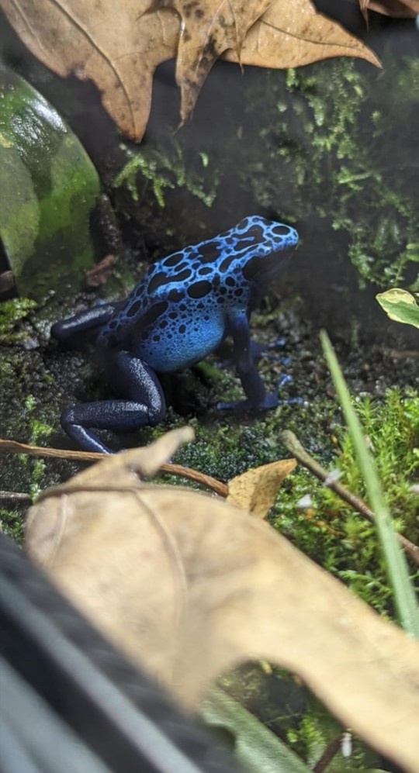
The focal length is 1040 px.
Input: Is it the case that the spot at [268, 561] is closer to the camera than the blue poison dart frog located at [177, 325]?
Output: yes
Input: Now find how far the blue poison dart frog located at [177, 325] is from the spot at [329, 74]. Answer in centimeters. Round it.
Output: 4 cm
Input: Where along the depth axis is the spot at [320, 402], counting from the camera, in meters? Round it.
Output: Maybe 0.16 m.
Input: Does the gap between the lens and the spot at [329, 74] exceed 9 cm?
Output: yes
